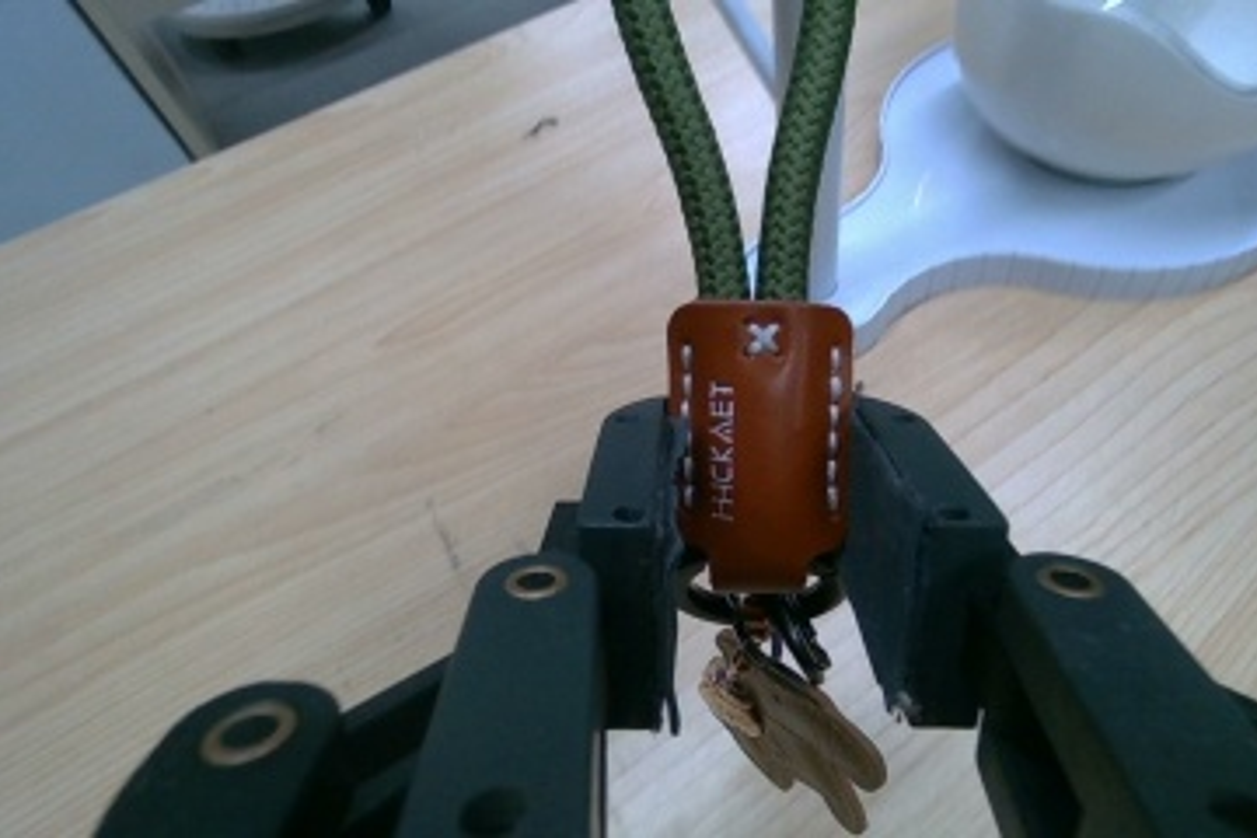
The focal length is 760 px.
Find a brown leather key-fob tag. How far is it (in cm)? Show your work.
Location: (759, 354)
Edge pixels: (759, 302), (759, 591)
Size in the image = 591 − 302 = 289 px
True size ≈ 3.5 cm
Distance from the camera = focal length × true size ÷ size in the image = 760 × 3.5 ÷ 289 = 9.2 cm
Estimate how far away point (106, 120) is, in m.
1.156
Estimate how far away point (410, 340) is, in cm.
30.0
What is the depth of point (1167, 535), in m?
0.224
